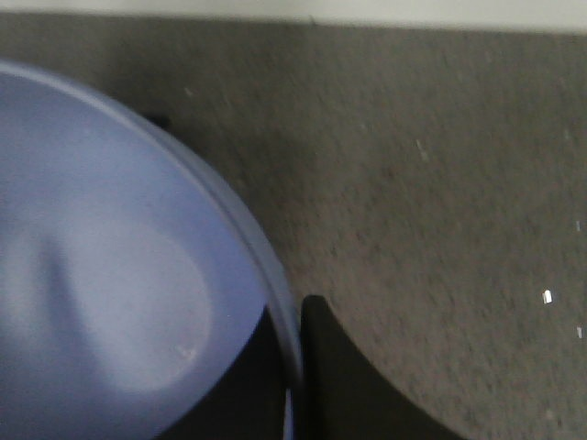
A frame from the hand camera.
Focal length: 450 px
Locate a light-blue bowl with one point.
[110, 275]

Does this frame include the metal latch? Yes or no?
no

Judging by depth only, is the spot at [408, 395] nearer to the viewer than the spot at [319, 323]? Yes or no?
no

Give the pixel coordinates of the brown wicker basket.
brown wicker basket not visible

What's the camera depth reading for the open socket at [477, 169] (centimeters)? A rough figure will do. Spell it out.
no open socket in this image

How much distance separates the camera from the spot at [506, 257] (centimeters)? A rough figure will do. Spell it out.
thirty-one centimetres

